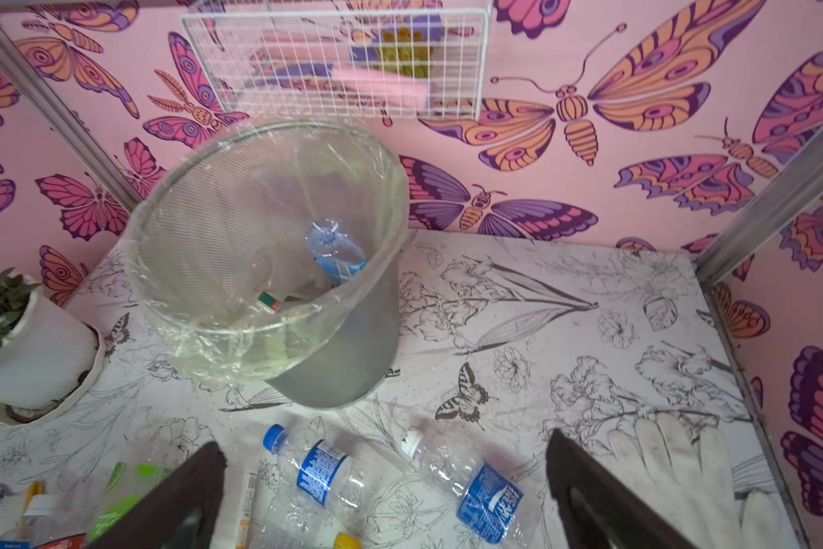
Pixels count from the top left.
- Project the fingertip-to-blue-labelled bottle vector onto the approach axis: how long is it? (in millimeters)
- 327 millimetres.
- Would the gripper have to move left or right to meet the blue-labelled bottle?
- Left.
